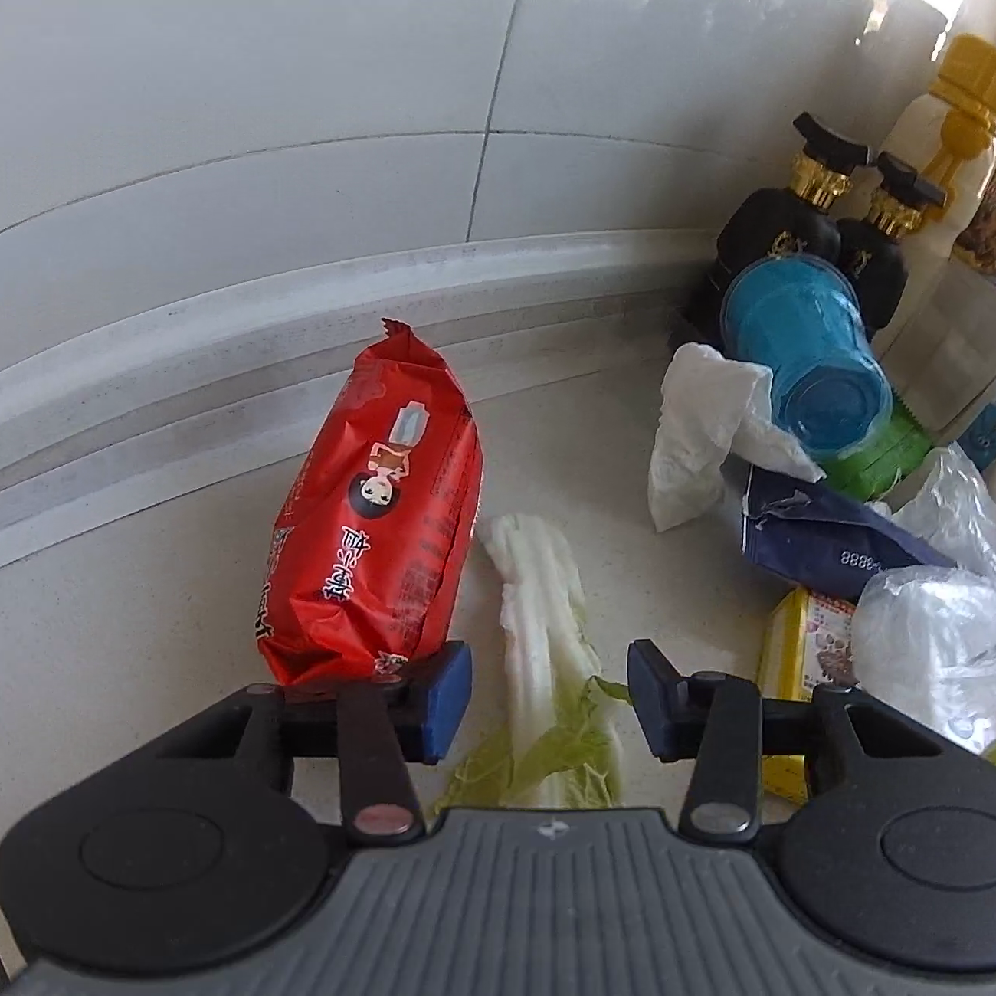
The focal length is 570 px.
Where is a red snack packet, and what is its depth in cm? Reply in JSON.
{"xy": [370, 537], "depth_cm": 12.9}
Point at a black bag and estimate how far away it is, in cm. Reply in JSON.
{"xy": [808, 534], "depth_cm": 18.9}
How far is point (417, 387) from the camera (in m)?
0.15
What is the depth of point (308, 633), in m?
0.11
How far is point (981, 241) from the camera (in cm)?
27.3
